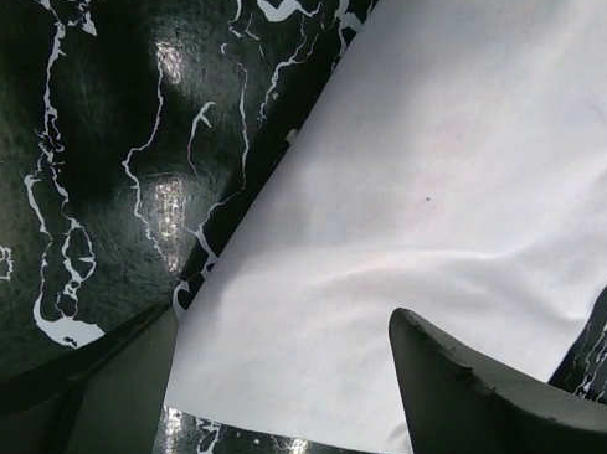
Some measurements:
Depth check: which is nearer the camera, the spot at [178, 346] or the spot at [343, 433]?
Should be the spot at [178, 346].

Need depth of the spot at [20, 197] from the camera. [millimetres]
167 millimeters, roughly.

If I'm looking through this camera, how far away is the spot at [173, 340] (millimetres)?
Depth: 142 millimeters.

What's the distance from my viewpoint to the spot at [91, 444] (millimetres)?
Roughly 84 millimeters from the viewpoint.

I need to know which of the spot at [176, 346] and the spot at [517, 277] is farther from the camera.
It's the spot at [517, 277].

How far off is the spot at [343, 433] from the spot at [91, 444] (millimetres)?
~194 millimeters

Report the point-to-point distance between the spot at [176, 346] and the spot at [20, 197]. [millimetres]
Roughly 84 millimeters.

